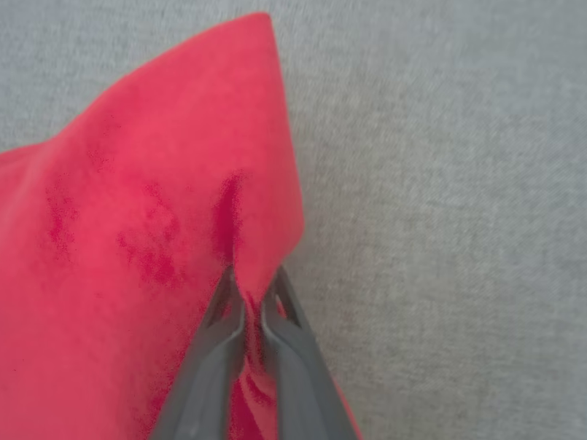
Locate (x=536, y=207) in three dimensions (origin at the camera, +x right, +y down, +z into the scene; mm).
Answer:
(90, -4, 139)

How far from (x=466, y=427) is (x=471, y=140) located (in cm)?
10.7

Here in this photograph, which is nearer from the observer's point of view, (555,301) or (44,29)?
(555,301)

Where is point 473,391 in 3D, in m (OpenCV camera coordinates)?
(0.065, 0.062, 0.126)

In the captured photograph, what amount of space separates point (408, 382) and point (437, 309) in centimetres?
2.9

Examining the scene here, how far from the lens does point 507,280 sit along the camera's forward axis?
13.3 cm

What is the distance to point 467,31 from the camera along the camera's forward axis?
0.517 ft

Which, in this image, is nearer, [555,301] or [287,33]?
[555,301]

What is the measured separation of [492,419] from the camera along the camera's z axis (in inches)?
4.90

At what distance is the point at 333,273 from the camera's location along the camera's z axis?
0.446 feet

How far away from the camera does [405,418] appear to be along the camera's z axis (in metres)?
0.126

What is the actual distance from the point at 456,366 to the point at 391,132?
0.299ft

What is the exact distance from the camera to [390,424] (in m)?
0.125

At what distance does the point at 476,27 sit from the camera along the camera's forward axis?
0.518 ft

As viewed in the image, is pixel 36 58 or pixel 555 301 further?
pixel 36 58

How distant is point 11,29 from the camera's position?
16.8 cm

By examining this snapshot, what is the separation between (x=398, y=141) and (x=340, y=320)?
0.238ft
